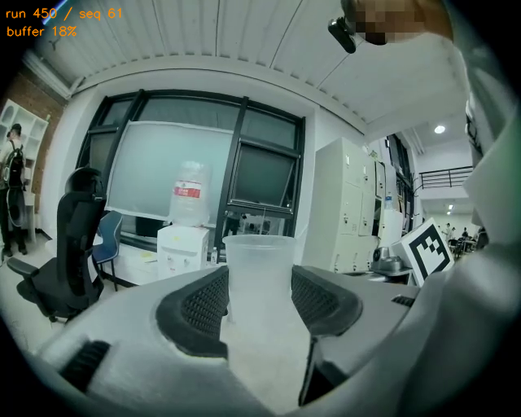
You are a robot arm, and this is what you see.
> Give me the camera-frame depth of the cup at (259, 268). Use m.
0.08 m.
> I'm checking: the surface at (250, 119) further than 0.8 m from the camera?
Yes.
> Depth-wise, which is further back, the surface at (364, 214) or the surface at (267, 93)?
The surface at (267, 93).
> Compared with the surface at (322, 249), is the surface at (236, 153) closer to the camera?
No.
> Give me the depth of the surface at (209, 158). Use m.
1.36 m.
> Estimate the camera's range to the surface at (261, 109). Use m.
1.53 m.
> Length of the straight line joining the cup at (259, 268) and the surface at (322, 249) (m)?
1.16 m.
